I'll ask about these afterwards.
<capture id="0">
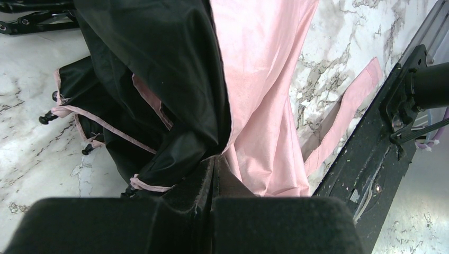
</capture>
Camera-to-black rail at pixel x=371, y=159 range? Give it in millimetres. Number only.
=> 285
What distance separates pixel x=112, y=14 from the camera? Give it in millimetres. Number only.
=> 81
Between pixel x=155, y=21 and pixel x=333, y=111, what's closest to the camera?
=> pixel x=155, y=21
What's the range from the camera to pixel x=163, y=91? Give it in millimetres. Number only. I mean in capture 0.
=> 88
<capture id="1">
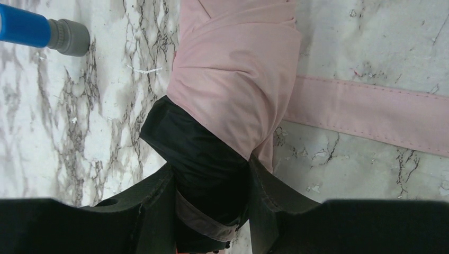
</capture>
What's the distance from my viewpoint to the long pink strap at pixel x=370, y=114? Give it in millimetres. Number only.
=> 129
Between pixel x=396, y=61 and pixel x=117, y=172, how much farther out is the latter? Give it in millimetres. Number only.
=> 108
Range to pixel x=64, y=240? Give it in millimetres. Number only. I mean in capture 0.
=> 31
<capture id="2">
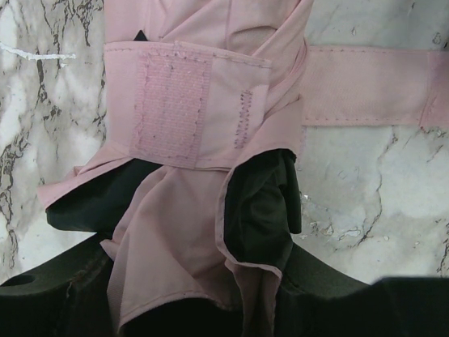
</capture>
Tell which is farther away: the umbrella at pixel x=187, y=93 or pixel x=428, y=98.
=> pixel x=428, y=98
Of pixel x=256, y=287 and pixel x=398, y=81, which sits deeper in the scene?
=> pixel x=398, y=81
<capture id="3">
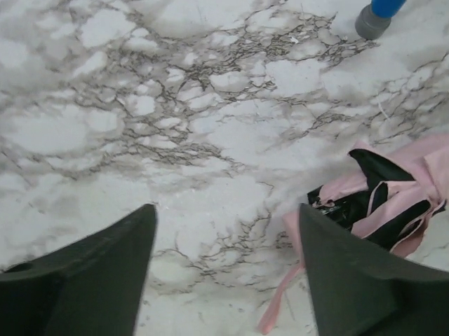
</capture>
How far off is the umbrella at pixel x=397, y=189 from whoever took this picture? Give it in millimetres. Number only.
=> 219
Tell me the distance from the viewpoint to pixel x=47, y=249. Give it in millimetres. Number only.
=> 297
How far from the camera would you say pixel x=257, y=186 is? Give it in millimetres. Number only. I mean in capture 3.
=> 298
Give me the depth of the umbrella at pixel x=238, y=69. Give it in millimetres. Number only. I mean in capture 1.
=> 108
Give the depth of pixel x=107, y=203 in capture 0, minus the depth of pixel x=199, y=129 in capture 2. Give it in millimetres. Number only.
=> -53
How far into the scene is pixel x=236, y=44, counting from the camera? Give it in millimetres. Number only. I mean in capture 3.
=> 323
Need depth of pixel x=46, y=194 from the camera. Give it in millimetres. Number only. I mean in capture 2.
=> 110
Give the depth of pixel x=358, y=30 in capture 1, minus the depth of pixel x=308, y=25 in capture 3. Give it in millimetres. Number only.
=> -197
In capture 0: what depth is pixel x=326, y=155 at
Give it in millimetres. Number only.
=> 235
